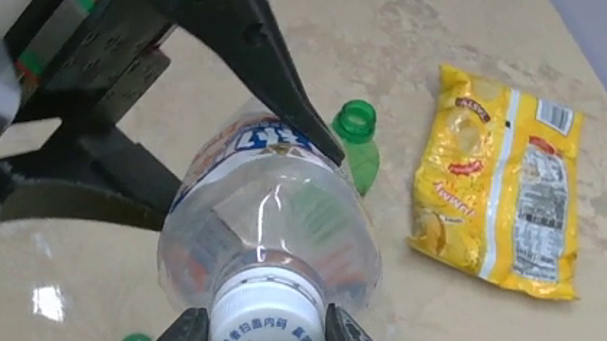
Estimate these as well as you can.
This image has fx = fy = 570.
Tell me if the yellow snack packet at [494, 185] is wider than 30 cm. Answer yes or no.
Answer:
no
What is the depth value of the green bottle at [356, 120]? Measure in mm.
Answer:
Measured from the camera, the green bottle at [356, 120] is 422 mm away.
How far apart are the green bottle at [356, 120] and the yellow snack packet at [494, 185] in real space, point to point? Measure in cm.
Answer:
The green bottle at [356, 120] and the yellow snack packet at [494, 185] are 21.9 cm apart.
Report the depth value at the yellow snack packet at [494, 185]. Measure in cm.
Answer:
Relative to the camera, the yellow snack packet at [494, 185] sits at a depth of 56.8 cm.
